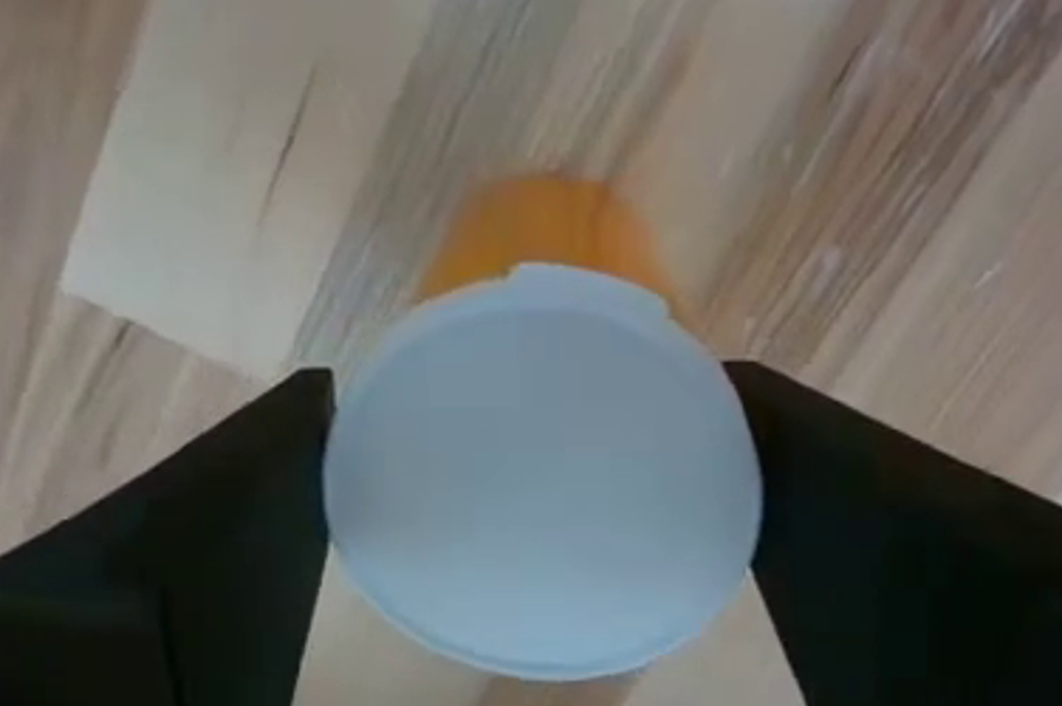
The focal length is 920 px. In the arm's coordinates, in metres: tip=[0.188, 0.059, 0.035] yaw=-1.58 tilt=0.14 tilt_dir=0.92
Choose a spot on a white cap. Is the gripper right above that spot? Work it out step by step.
White cap: pixel (546, 478)
Going straight down, the gripper lands at: (521, 406)
Offset right in the picture: about 0.003 m
Offset up in the picture: about 0.003 m
Picture right, in the arm's axes = (cos(yaw), sin(yaw)) = (cos(-1.58), sin(-1.58)) = (-0.009, -1.000)
Picture up, in the arm's axes = (-sin(yaw), cos(yaw)) = (1.000, -0.009)
Move = offset right * picture right + offset up * picture up = 0.003 * (-0.009, -1.000) + 0.003 * (1.000, -0.009) = (0.003, -0.003) m
Goal = tip + move = (0.188, 0.059) + (0.003, -0.003) = (0.191, 0.056) m
Distance to move = sqrt(0.003^2 + (-0.003)^2) = 0.004 m
Lined up (within 0.02 m)? 0.004 < 0.02, so yes
